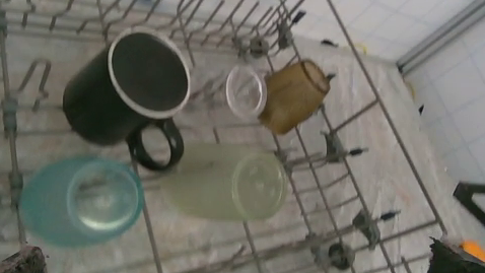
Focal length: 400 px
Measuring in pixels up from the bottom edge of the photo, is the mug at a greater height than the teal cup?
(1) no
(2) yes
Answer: (2)
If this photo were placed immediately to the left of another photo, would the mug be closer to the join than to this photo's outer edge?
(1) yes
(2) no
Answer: (2)
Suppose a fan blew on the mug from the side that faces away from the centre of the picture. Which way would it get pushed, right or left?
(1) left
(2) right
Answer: (2)
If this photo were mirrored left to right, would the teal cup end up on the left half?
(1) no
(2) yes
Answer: (1)
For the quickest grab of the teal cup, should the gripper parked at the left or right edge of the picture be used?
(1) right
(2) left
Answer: (2)
